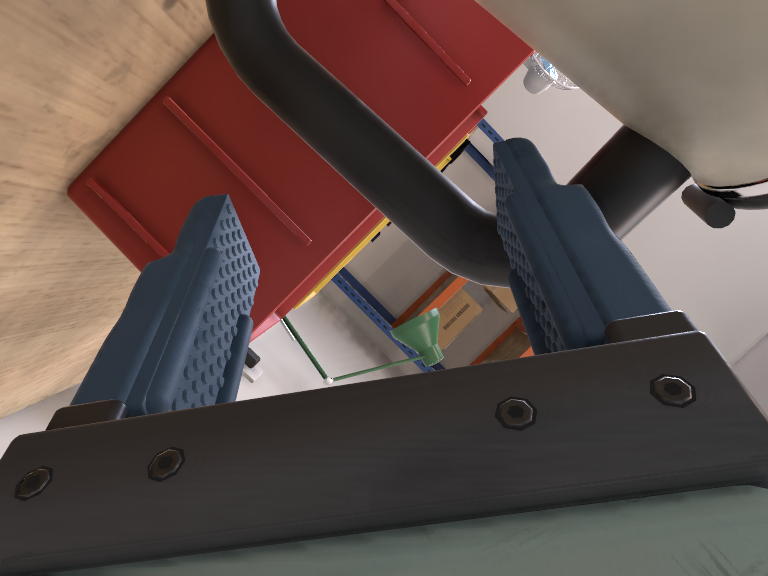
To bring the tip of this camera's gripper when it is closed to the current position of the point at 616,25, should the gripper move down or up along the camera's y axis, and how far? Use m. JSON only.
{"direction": "up", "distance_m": 0.033}

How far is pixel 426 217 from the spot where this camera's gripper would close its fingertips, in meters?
0.023

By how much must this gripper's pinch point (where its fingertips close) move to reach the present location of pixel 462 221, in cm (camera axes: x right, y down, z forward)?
(3.0, 0.1, 1.4)

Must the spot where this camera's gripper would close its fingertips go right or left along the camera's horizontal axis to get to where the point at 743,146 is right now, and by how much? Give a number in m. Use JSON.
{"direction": "right", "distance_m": 0.085}

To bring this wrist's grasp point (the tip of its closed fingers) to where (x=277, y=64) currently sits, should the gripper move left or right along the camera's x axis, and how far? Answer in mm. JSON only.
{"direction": "left", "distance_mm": 29}

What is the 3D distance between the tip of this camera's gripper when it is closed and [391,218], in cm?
2.3

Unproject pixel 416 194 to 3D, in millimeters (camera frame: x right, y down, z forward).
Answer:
(10, -29, 165)

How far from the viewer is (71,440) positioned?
2.80 inches

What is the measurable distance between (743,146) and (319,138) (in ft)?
0.375

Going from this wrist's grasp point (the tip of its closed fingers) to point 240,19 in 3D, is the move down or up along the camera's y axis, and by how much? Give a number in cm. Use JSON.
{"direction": "up", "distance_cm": 6.1}

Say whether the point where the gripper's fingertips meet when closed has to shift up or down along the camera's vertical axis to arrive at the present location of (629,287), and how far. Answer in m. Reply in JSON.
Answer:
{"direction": "down", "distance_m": 0.022}

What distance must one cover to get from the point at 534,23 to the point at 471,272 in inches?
2.88

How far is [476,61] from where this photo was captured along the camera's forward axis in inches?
10.59

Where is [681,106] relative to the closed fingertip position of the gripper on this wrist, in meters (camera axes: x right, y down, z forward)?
(0.072, -0.019, -0.034)

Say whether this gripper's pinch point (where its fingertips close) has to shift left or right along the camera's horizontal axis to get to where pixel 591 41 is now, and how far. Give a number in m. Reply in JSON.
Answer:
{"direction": "right", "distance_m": 0.052}

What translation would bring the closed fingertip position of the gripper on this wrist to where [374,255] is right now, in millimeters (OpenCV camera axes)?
(-43, -140, 2466)

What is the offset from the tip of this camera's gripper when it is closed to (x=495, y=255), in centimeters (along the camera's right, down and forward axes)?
(4.0, 1.2, 1.2)

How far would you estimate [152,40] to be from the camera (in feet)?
0.788

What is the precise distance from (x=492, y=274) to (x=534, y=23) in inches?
2.83

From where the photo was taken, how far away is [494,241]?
0.164 metres
